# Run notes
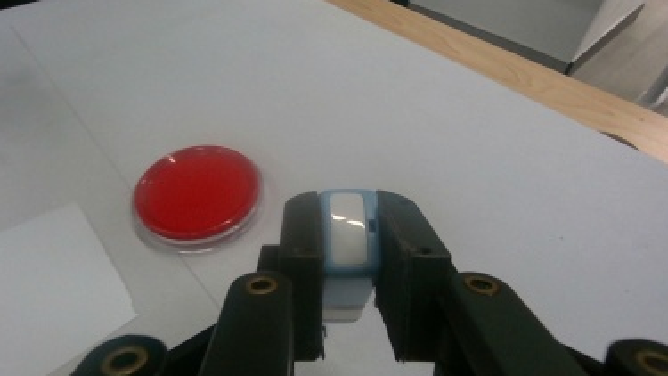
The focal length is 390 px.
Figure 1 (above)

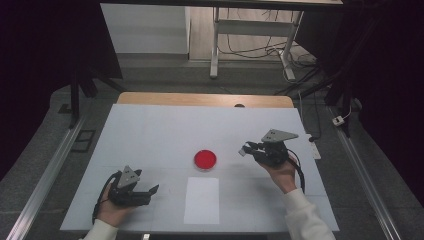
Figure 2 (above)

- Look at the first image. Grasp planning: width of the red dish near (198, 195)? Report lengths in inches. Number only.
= 3.0
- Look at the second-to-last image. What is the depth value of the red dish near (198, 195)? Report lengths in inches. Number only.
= 9.2
